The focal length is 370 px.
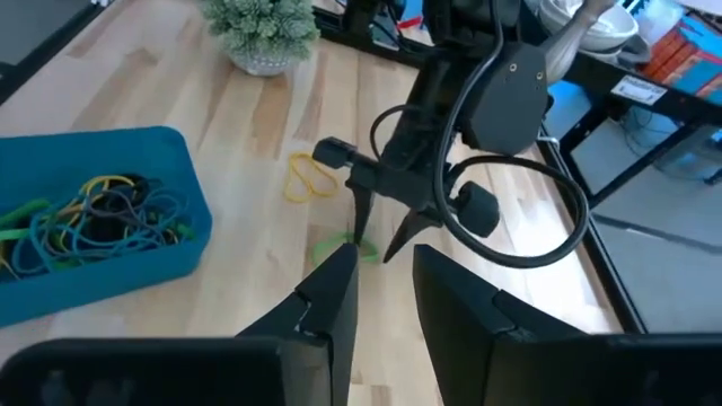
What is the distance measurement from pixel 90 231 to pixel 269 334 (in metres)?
0.297

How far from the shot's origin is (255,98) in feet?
1.626

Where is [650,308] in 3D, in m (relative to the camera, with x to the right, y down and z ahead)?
(1.441, 0.528, 1.796)

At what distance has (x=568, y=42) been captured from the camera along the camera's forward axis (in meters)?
0.530

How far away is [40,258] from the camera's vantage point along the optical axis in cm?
27.3

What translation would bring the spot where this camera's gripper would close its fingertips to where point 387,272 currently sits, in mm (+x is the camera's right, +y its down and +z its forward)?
(20, 57, 283)

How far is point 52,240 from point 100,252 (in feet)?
0.128

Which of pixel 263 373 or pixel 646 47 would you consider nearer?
pixel 263 373

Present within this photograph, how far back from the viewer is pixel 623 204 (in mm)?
2326

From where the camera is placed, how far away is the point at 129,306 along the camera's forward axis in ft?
0.952

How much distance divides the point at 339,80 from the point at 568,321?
0.465 meters

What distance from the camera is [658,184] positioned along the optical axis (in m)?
2.659

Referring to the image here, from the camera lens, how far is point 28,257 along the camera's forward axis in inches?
10.71

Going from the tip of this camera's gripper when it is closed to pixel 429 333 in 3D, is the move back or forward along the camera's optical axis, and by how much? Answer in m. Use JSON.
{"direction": "back", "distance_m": 0.019}

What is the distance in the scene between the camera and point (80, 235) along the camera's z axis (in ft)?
0.906

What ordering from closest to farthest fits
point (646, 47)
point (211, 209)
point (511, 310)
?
point (511, 310) → point (211, 209) → point (646, 47)

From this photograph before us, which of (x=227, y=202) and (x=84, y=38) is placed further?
(x=84, y=38)

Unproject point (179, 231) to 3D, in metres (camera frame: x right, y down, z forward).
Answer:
(-0.153, 0.026, 0.314)

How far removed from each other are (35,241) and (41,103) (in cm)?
19.7

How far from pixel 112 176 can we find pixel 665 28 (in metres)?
1.718

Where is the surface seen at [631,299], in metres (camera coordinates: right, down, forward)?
(0.348, 0.125, 0.464)

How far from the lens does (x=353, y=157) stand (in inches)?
13.94

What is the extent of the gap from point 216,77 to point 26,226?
0.939ft

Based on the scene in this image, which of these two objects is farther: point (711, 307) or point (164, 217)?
point (711, 307)

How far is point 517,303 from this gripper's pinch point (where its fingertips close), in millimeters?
45

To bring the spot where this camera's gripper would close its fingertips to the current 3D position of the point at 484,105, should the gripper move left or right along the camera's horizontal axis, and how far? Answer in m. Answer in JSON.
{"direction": "right", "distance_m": 0.076}

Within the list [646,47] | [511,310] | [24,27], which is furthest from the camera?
[646,47]
